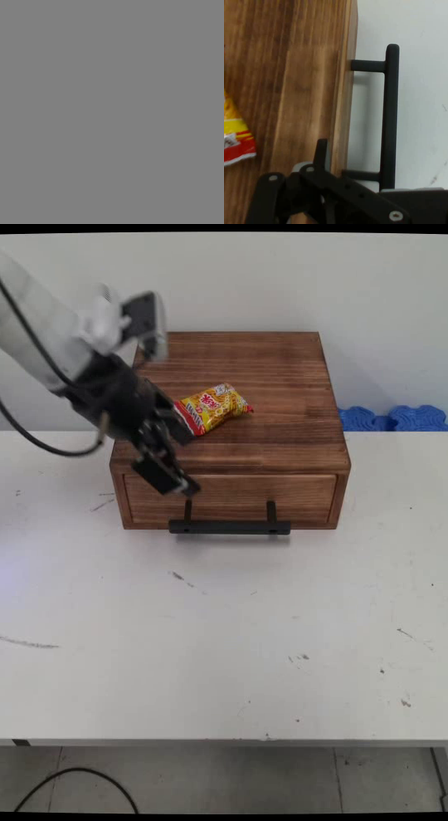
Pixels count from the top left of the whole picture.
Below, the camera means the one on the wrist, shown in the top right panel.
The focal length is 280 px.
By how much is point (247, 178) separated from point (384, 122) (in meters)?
0.148

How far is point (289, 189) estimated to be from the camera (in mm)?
132

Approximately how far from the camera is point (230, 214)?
22.7cm

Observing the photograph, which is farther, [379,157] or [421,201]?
[379,157]

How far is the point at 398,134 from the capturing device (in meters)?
0.360

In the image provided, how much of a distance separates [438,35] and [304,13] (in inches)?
8.22

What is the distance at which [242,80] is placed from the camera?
10.28 inches

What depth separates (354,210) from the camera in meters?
0.104

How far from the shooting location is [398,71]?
319mm

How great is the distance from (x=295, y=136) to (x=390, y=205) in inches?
5.92

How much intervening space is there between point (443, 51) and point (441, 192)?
312mm

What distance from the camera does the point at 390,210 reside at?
0.097 m

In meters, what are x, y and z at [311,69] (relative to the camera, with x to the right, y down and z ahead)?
(-0.022, -0.038, 0.256)

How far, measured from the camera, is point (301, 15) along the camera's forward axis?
10.77 inches

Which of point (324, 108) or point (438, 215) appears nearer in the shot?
point (438, 215)

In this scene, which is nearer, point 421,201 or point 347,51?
point 421,201

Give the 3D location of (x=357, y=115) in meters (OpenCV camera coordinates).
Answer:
(0.029, 0.005, 0.375)
